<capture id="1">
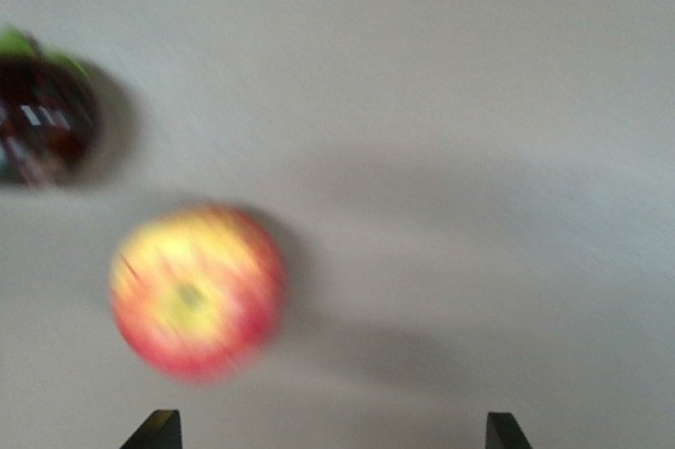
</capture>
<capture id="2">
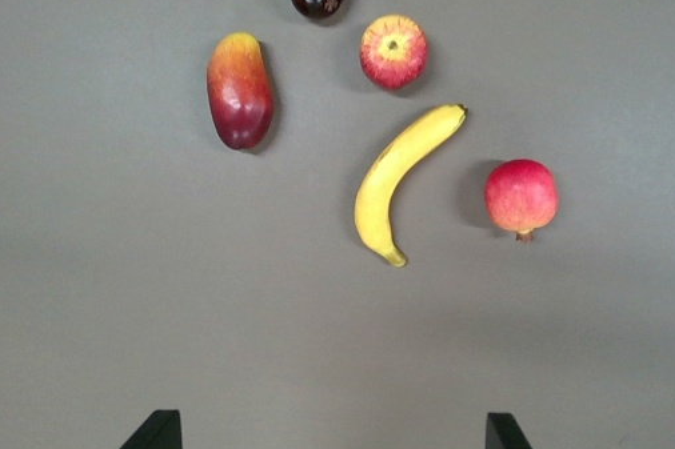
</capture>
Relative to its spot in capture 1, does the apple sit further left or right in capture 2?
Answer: Right
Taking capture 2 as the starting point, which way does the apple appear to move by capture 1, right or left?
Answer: Left
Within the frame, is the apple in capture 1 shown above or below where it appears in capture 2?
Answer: Below
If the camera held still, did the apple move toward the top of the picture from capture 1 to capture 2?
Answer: Yes
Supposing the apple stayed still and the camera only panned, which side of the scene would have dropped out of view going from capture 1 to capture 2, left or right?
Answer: Right
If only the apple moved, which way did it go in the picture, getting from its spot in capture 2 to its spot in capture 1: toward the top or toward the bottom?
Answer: Toward the bottom
